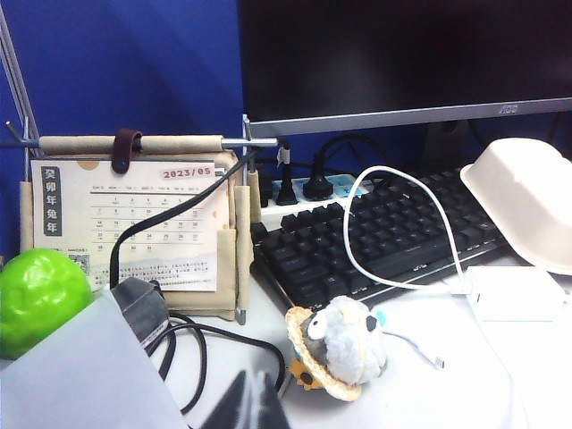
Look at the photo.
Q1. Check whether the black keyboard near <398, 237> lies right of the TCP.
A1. yes

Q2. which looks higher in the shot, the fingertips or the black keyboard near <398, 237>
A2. In the shot, the black keyboard near <398, 237> appears higher than the fingertips.

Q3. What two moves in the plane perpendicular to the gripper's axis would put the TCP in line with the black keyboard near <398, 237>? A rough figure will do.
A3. Move the gripper 11 cm right and 14 cm down.

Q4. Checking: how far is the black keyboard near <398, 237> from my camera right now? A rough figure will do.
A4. Its depth is about 41 cm.

